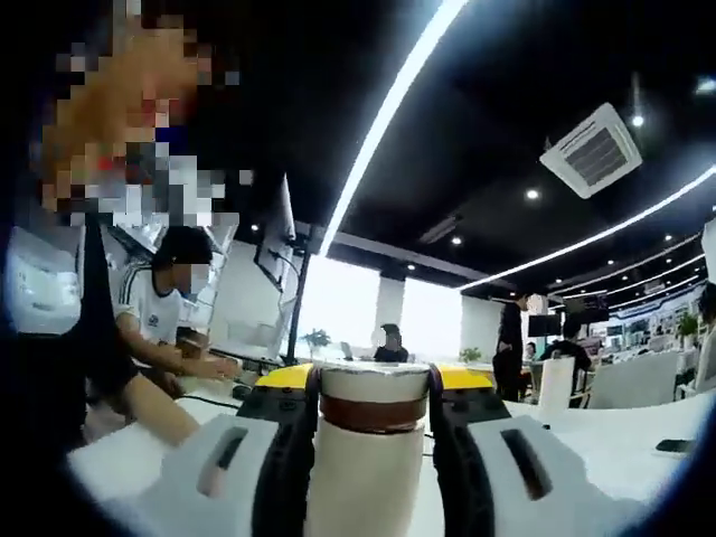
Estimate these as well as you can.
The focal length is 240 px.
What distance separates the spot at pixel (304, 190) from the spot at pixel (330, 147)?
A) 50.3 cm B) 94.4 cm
B

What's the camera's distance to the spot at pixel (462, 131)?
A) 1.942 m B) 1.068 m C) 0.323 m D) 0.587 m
A

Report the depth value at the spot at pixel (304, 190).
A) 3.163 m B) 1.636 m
A

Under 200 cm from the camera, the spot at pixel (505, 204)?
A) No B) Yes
A

